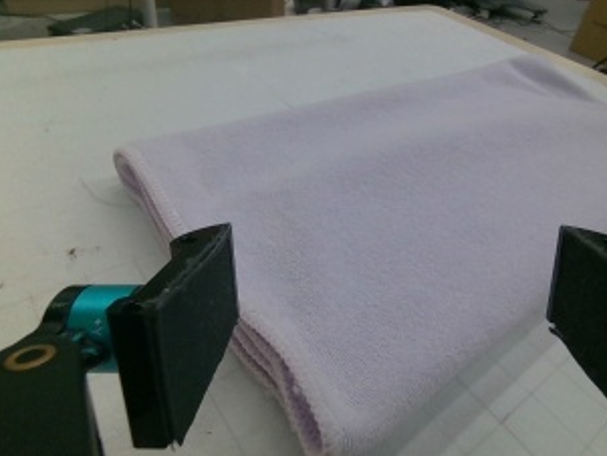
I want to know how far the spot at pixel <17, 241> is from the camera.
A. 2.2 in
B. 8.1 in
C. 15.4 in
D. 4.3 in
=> B.
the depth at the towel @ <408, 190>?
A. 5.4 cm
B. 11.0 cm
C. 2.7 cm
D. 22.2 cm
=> D.
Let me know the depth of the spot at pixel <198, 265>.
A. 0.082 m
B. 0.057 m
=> A.
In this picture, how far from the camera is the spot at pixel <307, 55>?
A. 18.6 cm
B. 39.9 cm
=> B.
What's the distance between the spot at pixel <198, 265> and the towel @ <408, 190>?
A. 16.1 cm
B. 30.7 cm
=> A.
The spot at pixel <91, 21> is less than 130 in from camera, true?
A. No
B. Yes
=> B.
